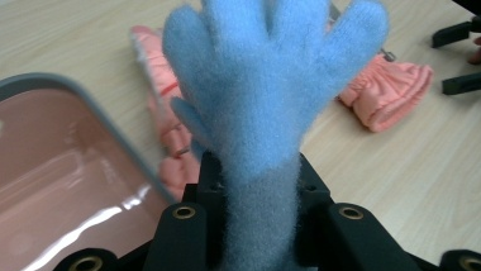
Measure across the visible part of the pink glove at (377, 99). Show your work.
Real size ≈ 7.8 cm
Edges: (358, 119), (411, 65)
Size in pixels = √((411 - 358)² + (119 - 65)²) = 76 px
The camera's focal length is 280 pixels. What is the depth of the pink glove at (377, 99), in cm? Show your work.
Depth = focal length × real size / size in pixels = 280 × 7.8 / 76 = 28.7 cm
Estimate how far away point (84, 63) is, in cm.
29.9
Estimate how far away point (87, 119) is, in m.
0.207
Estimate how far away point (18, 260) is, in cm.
20.7
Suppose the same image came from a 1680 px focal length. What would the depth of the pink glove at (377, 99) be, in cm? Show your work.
Depth = focal length × real size / size in pixels = 1680 × 7.8 / 76 = 172.4 cm
